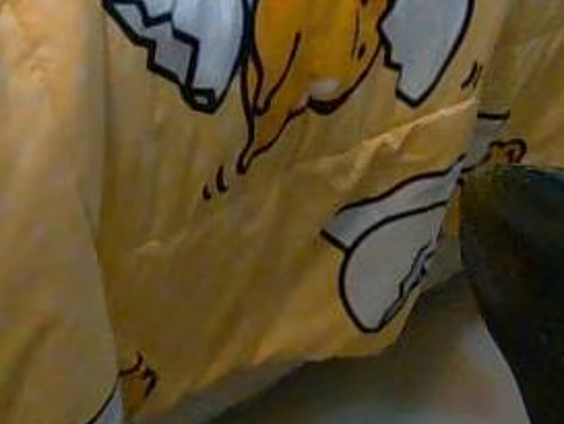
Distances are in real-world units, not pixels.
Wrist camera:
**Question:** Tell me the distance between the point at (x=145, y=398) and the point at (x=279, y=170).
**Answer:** 21.8 centimetres

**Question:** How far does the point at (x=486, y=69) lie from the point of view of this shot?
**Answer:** 72.4 centimetres

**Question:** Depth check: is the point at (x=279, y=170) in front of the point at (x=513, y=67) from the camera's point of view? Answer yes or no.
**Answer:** yes

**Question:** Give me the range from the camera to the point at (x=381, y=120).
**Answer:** 65.5 centimetres

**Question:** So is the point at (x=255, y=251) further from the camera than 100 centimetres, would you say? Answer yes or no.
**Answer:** no

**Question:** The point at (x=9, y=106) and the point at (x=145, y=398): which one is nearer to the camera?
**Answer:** the point at (x=9, y=106)

